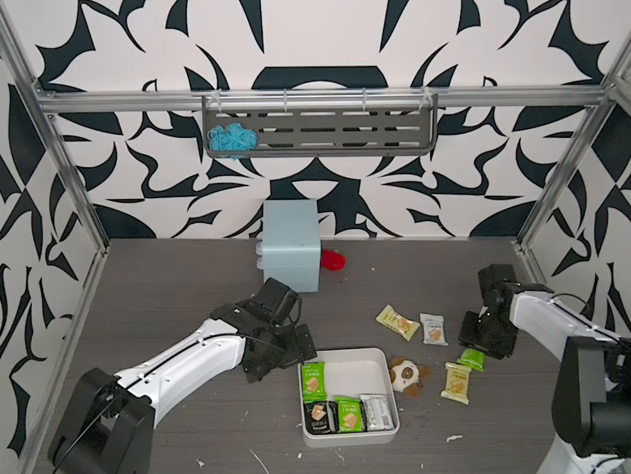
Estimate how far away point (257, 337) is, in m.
0.631
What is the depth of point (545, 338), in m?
0.625
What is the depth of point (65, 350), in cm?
106.7
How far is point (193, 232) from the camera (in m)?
1.241
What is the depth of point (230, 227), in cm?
123.0
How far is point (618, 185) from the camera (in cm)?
92.3
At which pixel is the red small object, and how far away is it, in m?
(331, 260), 1.175 m
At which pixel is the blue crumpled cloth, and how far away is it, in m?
(234, 140), 0.925 m
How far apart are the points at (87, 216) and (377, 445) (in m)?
0.902
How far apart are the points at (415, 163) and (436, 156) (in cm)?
5.1
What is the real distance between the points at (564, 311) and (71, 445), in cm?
64.2
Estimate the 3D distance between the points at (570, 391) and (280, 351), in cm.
42.3
